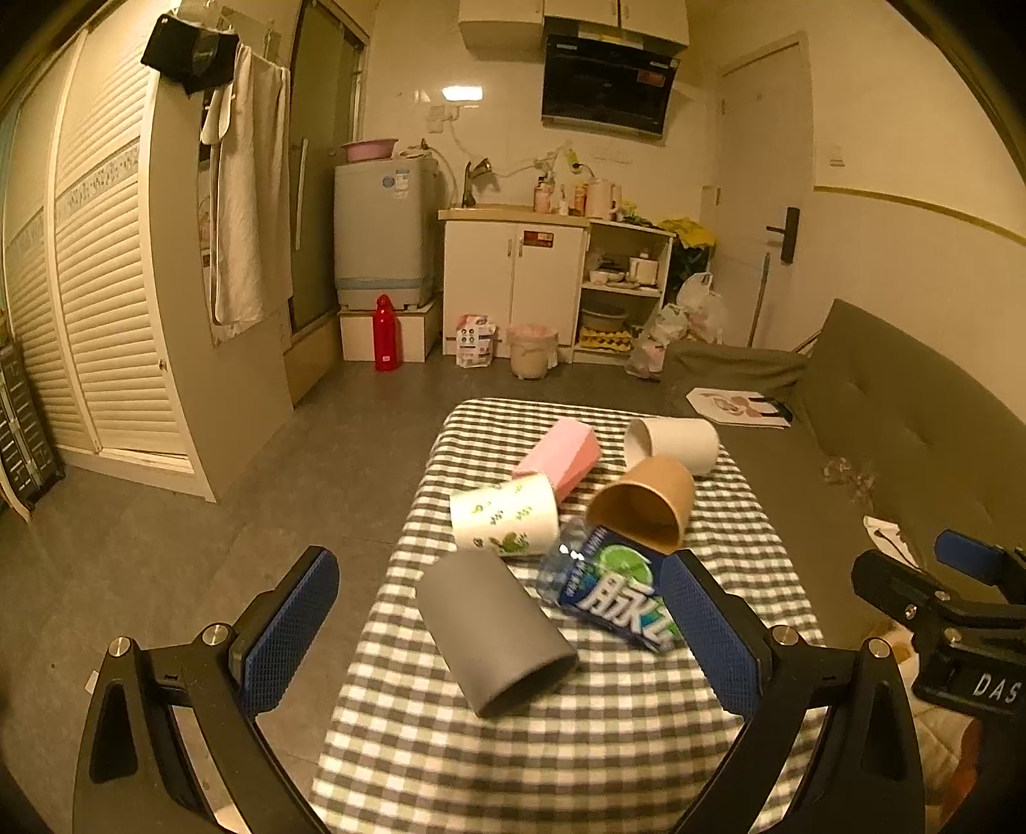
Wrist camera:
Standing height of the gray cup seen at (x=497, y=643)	7 cm
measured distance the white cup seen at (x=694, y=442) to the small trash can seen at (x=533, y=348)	147 cm
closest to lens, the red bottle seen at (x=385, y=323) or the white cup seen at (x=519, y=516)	The white cup
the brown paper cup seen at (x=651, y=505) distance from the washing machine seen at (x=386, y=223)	182 cm
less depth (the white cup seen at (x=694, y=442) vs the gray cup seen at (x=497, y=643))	The gray cup
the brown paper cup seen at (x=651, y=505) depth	35 cm
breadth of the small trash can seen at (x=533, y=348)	22 cm
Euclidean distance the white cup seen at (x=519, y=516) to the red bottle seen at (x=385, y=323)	174 cm
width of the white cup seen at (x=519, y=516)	8 cm
